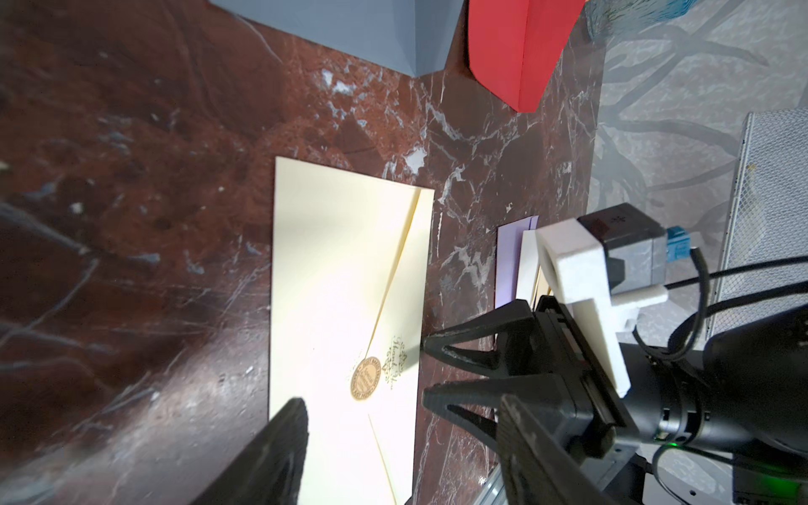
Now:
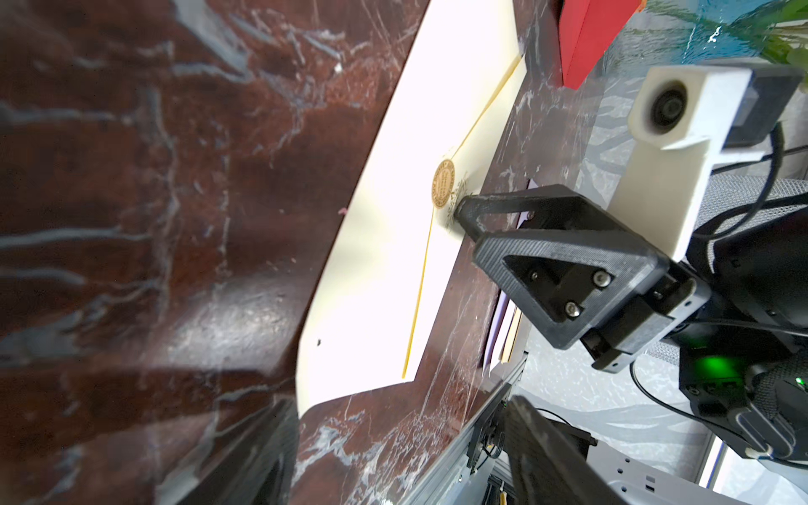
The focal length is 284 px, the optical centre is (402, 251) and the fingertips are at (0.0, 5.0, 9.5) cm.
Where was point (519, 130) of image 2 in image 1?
[455, 210]
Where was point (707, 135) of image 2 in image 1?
[588, 296]
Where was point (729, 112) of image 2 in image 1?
[600, 275]
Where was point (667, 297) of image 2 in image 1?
[601, 440]
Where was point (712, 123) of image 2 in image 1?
[586, 287]
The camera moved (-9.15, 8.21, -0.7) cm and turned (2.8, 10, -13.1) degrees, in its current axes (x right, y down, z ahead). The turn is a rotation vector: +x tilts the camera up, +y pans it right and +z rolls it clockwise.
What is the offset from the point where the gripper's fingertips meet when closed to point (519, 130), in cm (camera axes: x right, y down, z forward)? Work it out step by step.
In image 1: (455, 210)
Lens distortion: small
Corrected for the turn = (455, 210) rotated by (-2.8, -10, 13.1) degrees = (411, 232)
Shift in x = 411 - 519 = -108 px
Pixels from centre = 411 - 402 = 9 px
Depth = (focal length * move right - pixels from centre * move ahead) / shift = (284 * (-9.15) - 9 * (-0.7)) / (-108) = (-2598.6 - (-6.3)) / (-108) = -2592.3 / (-108) = 24.0 cm
Right of the camera: about 9.9 cm
Down from the camera: about -9.6 cm
Offset = (right, down, depth) - fingertips = (9.9, -9.6, 24.0) - (0.0, 5.0, 9.5) = (9.9, -14.6, 14.5) cm
If I closed now, would that point be between the fingertips? no
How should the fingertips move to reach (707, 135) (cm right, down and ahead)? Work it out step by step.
In image 1: (588, 296)
Lens distortion: small
Corrected for the turn = (588, 296) rotated by (-2.8, -10, 13.1) degrees = (511, 338)
Shift in y = 338 - 135 = 203 px
Pixels from centre = 338 - 251 = 87 px
Depth = (focal length * move down - pixels from centre * move ahead) / shift = (284 * 8.21 - 87 * (-0.7)) / 203 = (2331.64 - (-60.9)) / 203 = 2392.54 / 203 = 11.8 cm
Right of the camera: about 12.8 cm
Down from the camera: about -4.5 cm
Offset = (right, down, depth) - fingertips = (12.8, -4.5, 11.8) - (0.0, 5.0, 9.5) = (12.8, -9.5, 2.3) cm
If I closed now, would that point be between the fingertips? no
